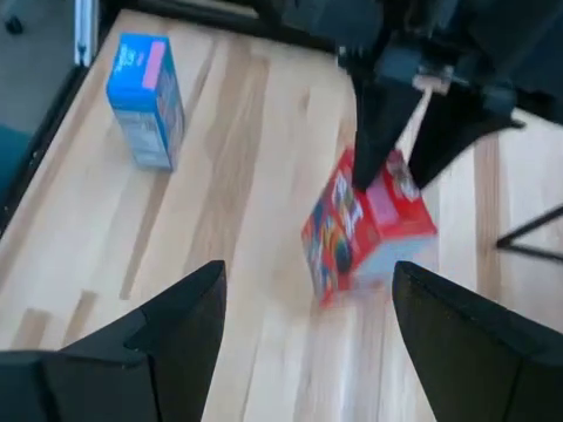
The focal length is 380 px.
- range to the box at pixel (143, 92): 32.4 centimeters
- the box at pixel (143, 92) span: 13.4 centimeters
